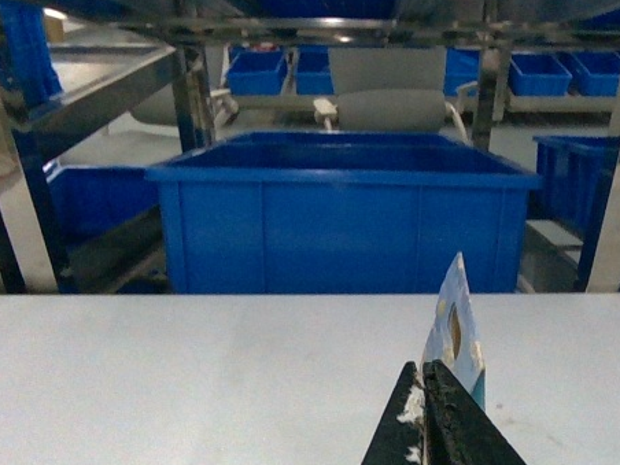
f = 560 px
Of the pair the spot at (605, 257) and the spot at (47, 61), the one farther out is the spot at (47, 61).
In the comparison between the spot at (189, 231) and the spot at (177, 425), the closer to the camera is the spot at (177, 425).
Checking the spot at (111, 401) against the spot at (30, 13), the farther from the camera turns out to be the spot at (30, 13).
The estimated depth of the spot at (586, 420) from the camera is 433mm.
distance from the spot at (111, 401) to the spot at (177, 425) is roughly 73mm
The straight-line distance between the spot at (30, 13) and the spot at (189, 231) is 439mm.
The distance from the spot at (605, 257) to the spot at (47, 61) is 822mm.
